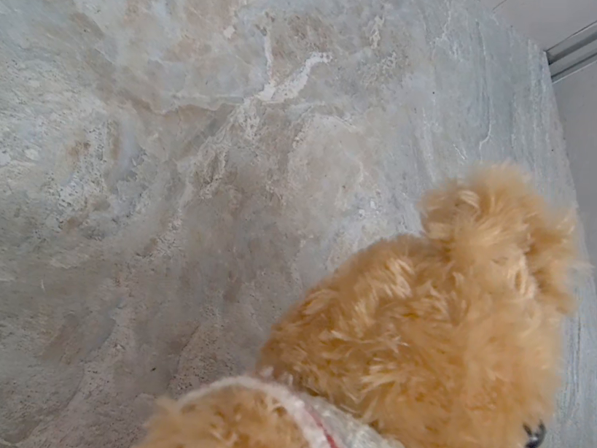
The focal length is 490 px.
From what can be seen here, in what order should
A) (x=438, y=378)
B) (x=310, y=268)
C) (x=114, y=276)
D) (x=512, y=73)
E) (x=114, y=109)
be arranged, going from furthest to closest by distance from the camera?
(x=512, y=73)
(x=310, y=268)
(x=114, y=109)
(x=114, y=276)
(x=438, y=378)

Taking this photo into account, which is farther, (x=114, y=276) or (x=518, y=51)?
(x=518, y=51)

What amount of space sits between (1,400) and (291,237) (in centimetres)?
18.4

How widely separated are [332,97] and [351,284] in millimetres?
230

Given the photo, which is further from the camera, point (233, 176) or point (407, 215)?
point (407, 215)

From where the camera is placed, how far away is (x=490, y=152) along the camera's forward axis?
0.548 meters

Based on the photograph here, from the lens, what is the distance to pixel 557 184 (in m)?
0.658

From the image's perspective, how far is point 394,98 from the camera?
17.29 inches

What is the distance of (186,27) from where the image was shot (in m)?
0.288

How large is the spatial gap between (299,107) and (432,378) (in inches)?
8.88

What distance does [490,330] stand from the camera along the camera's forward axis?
0.161m

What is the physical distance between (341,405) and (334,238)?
0.189 m

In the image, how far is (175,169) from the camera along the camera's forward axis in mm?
251

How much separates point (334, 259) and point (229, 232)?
8.5 centimetres

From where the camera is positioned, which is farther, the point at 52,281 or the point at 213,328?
the point at 213,328

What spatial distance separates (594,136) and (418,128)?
411 millimetres

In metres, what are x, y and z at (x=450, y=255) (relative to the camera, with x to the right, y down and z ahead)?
(0.046, 0.011, 0.170)

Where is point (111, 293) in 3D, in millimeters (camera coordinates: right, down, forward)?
(-83, 28, 203)

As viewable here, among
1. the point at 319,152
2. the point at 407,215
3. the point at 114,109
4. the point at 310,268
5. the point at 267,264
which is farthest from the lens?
the point at 407,215

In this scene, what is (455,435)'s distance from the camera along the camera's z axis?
0.485ft

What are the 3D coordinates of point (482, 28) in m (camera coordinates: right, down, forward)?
(0.184, -0.185, 0.620)

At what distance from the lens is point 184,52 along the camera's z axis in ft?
0.923

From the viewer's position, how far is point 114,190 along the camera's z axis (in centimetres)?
22.0
